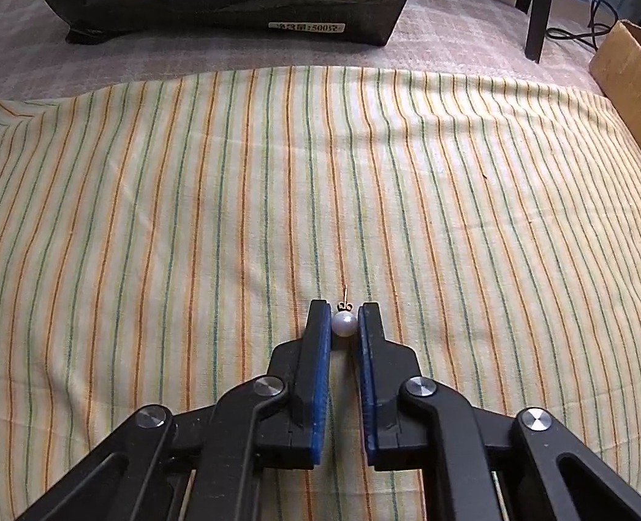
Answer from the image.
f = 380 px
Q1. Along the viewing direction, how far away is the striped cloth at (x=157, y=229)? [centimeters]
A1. The camera is 13.6 cm from the striped cloth at (x=157, y=229).

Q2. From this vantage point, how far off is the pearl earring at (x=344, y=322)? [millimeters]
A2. Approximately 126 mm.

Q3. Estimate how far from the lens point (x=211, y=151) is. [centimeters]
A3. I'd say 15.3 cm.

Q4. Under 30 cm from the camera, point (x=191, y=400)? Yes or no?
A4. yes

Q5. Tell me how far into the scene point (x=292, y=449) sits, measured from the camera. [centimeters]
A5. 6.8 cm, roughly.

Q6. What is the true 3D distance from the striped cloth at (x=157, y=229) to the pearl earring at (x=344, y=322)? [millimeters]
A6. Around 78 mm.

